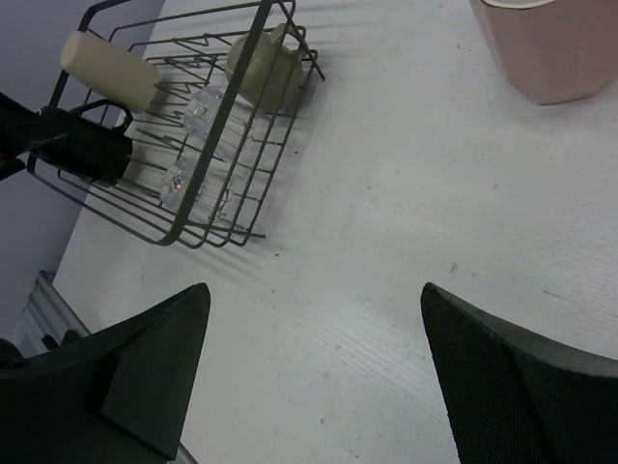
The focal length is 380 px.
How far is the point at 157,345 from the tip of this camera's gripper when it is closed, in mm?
64

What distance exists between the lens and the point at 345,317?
31.6 cm

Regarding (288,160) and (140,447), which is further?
(288,160)

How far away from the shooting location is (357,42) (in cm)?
37.7

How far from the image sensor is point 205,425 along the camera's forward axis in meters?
0.379

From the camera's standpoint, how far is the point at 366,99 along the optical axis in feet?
1.164

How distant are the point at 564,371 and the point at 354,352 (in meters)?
0.248

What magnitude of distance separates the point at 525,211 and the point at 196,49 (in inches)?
20.15

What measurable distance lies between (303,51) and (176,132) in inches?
10.05

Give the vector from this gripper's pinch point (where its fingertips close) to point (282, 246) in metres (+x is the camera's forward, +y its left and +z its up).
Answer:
(0.223, 0.032, 0.009)

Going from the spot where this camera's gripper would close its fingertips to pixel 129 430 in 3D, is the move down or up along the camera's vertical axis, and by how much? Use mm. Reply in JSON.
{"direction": "down", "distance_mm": 27}

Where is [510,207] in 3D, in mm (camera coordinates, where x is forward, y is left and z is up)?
(262, -134, 21)

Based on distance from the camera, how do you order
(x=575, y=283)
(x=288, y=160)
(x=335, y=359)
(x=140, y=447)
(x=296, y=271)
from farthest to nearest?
(x=288, y=160)
(x=296, y=271)
(x=335, y=359)
(x=575, y=283)
(x=140, y=447)

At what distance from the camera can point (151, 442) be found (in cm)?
9.9

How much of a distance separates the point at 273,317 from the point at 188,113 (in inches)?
8.11

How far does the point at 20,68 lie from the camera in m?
0.582

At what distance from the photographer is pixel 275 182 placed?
0.398 meters

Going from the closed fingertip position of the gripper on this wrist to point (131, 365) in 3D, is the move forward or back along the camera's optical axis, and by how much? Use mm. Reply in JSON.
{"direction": "back", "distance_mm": 60}

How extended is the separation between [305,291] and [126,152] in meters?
0.362

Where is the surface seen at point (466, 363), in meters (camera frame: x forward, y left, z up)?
(0.105, -0.042, -0.035)

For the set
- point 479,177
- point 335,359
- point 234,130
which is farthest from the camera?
point 234,130

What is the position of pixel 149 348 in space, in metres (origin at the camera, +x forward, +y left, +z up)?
(0.098, 0.043, -0.029)

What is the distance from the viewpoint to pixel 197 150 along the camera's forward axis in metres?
0.494

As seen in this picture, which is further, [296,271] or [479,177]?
[296,271]

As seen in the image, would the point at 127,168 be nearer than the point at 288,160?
No

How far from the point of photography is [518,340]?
0.289 ft

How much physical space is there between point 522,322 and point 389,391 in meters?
0.106
